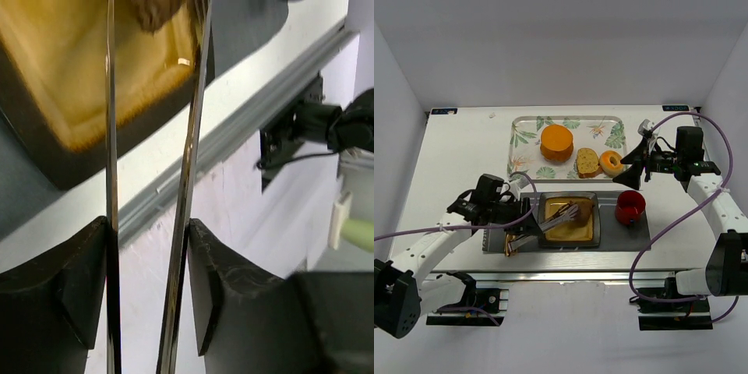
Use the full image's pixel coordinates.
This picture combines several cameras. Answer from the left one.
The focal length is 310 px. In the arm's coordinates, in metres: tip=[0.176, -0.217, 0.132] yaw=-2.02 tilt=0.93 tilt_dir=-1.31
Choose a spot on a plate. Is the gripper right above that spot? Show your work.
Plate: pixel (64, 124)
Going straight down, the gripper lands at: (56, 182)
Error right in the image ~ 0.015 m
Error up in the image ~ 0.037 m
Image right, in the arm's axes = (cos(yaw), sin(yaw)) = (cos(-2.02), sin(-2.02)) = (-0.434, -0.901)
Image up, in the arm's axes = (-sin(yaw), cos(yaw)) = (0.901, -0.434)
Move = error right * image right + error up * image up = 0.015 * (-0.434, -0.901) + 0.037 * (0.901, -0.434) = (0.027, -0.030) m
New position = tip + move = (0.176, -0.217) + (0.027, -0.030) = (0.203, -0.247) m
Length of the move = sqrt(0.027**2 + (-0.030)**2) = 0.040 m
Lined up (within 0.02 m)? 0.040 >= 0.02, so no
